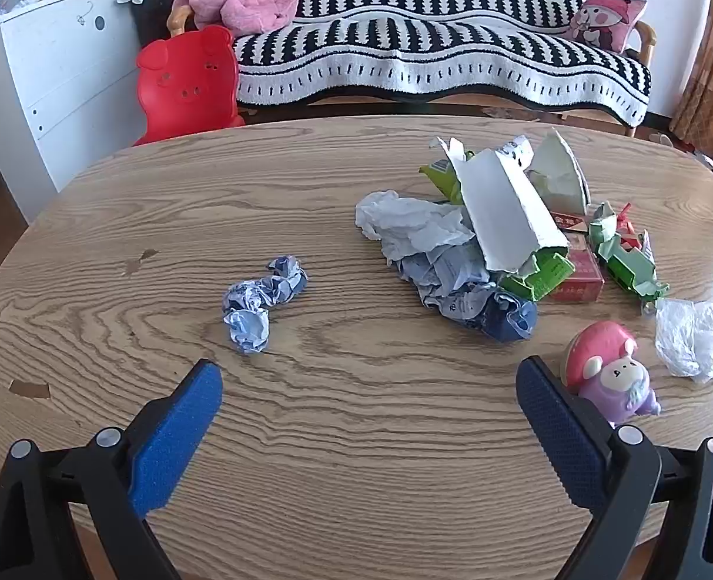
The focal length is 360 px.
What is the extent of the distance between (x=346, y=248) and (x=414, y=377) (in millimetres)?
129

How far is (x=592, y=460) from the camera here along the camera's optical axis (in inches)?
2.45

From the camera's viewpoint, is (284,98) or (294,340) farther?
(284,98)

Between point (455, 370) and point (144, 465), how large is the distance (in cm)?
19.6

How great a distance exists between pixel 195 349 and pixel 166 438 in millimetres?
184

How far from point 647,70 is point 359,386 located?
1379mm

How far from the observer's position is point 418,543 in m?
0.16

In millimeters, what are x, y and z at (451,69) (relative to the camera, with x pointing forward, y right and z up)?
(854, 266, 613)

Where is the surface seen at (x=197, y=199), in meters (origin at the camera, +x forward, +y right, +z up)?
(0.372, -0.181, 0.100)

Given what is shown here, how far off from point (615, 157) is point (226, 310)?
1.745ft

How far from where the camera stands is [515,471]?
17.8 centimetres

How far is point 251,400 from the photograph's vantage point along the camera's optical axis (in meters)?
0.22

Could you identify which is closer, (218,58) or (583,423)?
(583,423)

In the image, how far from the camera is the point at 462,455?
0.19m

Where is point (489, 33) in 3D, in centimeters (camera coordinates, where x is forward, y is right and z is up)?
(83.7, 40.5, 76.8)

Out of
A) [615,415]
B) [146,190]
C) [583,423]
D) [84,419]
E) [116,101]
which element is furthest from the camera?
[116,101]

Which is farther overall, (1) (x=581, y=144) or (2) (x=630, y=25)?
(2) (x=630, y=25)

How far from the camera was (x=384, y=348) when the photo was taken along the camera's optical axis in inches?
9.46

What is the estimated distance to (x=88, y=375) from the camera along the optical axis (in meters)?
0.23

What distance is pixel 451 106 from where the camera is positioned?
97.5 centimetres

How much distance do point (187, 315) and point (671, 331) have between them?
0.37 meters

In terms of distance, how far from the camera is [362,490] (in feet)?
0.59

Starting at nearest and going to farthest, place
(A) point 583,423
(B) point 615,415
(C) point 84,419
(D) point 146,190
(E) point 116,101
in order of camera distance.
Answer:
(A) point 583,423 → (B) point 615,415 → (C) point 84,419 → (D) point 146,190 → (E) point 116,101
